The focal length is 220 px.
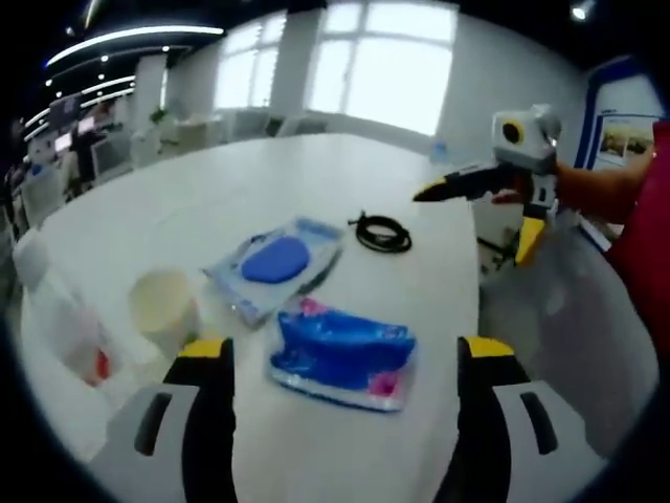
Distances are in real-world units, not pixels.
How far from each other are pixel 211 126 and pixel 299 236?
3.089 meters

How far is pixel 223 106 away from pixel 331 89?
7.669 feet

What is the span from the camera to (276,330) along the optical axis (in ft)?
0.713

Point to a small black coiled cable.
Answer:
[381,232]

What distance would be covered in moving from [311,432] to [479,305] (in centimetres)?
31.1

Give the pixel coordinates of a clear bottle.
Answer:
(58, 313)

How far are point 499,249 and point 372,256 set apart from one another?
248.5 cm

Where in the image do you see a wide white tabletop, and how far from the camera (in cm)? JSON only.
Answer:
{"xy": [262, 173], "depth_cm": 61.4}

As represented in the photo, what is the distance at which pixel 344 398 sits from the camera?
0.543ft

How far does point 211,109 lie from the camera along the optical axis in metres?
3.226

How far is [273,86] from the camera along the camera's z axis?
2532 millimetres

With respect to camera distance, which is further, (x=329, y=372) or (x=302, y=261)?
(x=302, y=261)

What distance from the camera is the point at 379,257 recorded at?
1.186 ft

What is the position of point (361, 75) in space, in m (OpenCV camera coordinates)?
(0.208, -2.006, 2.041)

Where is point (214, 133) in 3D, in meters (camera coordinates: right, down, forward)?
(-1.777, -1.551, 2.374)

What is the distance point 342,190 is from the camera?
1.936 ft

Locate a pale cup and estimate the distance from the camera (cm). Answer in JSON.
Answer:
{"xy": [164, 306], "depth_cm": 12.3}

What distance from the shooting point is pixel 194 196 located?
17.17 inches

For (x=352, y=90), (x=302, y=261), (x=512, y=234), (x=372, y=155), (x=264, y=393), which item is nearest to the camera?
(x=264, y=393)

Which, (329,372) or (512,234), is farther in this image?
(512,234)

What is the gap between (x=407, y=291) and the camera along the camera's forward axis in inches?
11.88
